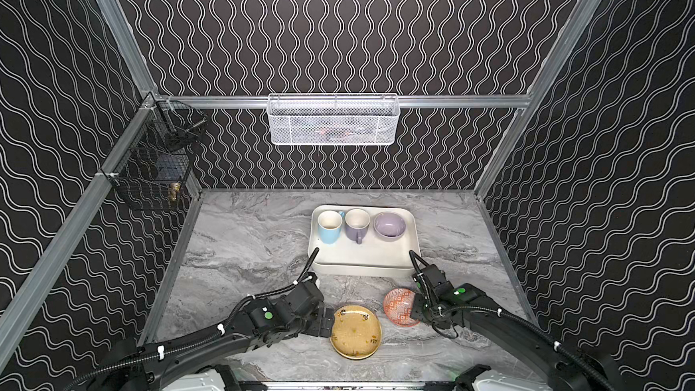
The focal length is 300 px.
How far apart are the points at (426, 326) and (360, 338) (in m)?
0.208
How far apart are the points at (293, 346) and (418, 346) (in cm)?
35.5
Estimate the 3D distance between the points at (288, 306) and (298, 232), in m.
0.508
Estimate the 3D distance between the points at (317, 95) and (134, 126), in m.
0.547
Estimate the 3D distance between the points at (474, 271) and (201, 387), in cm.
86.5
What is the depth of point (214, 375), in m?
0.643
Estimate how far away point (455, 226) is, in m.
1.119
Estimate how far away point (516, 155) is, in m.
1.050
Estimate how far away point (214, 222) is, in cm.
112.9
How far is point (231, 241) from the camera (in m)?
1.070
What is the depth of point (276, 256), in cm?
103.2
